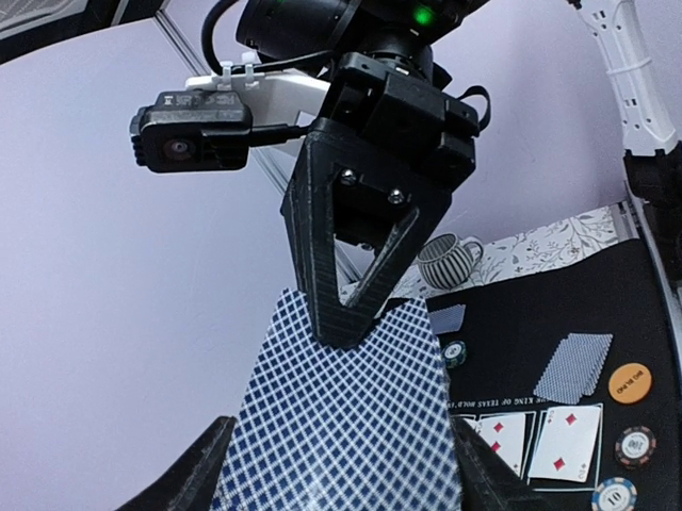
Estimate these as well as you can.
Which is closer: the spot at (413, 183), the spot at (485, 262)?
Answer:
The spot at (413, 183) sits closer.
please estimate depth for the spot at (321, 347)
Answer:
Around 118mm.
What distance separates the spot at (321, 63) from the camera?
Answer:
It's 179mm away.
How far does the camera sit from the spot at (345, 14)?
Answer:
Approximately 176mm.
